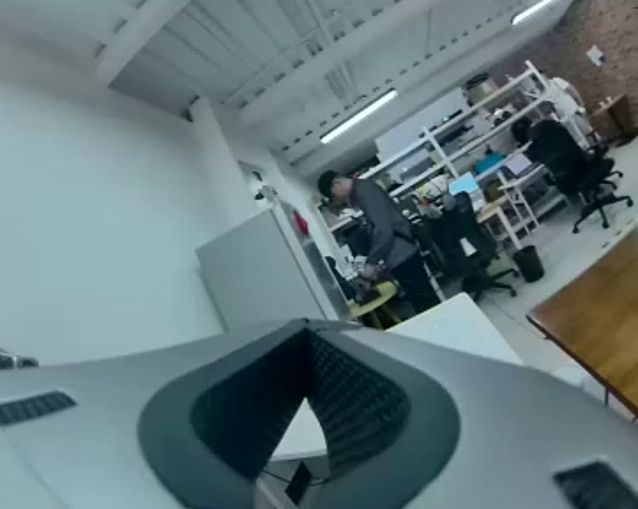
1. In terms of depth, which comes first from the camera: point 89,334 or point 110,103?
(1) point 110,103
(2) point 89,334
2
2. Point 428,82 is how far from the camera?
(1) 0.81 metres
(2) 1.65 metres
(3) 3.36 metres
3
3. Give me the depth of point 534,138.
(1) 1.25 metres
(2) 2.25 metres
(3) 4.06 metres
2
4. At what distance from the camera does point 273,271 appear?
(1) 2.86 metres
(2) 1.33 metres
2
